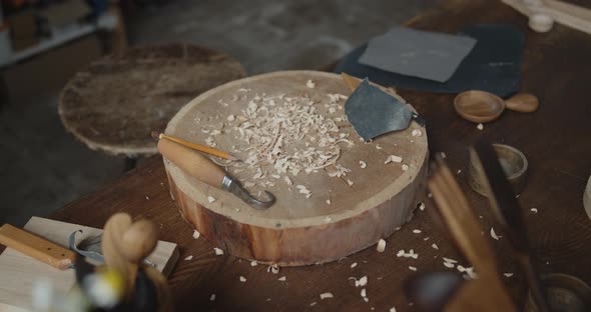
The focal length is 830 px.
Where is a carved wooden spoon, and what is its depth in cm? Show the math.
Location: (492, 105)
Edges: (454, 106), (539, 103)
Size in the image = √((539 - 454)² + (106 - 103)²) = 85 px
Physical size ≈ 12.9 cm
Distance = focal length · physical size / size in the image = 830 · 12.9 / 85 = 126.0 cm
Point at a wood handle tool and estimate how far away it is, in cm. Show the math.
Location: (209, 172)
Edges: (158, 143), (269, 206)
Size in the image = √((269 - 158)² + (206 - 143)²) = 128 px
Physical size ≈ 15.6 cm
Distance = focal length · physical size / size in the image = 830 · 15.6 / 128 = 101.2 cm
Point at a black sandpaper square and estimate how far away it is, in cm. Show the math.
Location: (469, 74)
Edges: (337, 72), (519, 58)
Size in the image = √((519 - 337)² + (72 - 58)²) = 183 px
Physical size ≈ 30.0 cm
Distance = focal length · physical size / size in the image = 830 · 30.0 / 183 = 136.1 cm
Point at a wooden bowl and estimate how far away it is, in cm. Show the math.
Location: (508, 165)
Edges: (468, 177), (527, 162)
Size in the image = √((527 - 468)² + (177 - 162)²) = 61 px
Physical size ≈ 8.3 cm
Distance = focal length · physical size / size in the image = 830 · 8.3 / 61 = 112.9 cm
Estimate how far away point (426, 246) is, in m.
1.055
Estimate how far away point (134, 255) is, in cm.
81.7
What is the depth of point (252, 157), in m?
1.075
